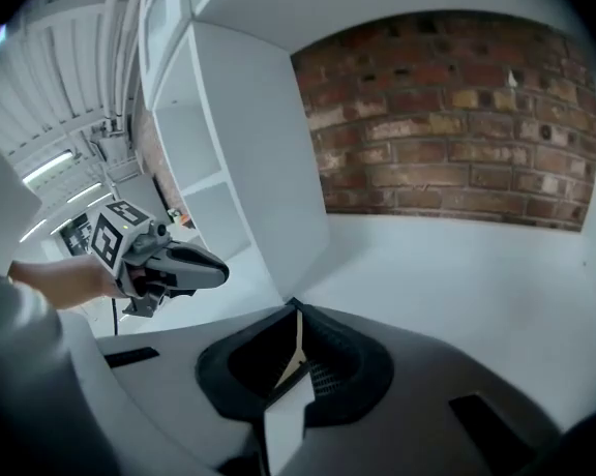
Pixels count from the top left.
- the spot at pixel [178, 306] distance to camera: 357mm
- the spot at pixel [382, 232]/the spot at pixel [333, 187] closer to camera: the spot at pixel [382, 232]
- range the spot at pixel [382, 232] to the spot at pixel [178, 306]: 575mm
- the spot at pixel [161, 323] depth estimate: 316mm
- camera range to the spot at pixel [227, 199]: 450mm
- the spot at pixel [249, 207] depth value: 215mm
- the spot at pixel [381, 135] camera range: 302mm
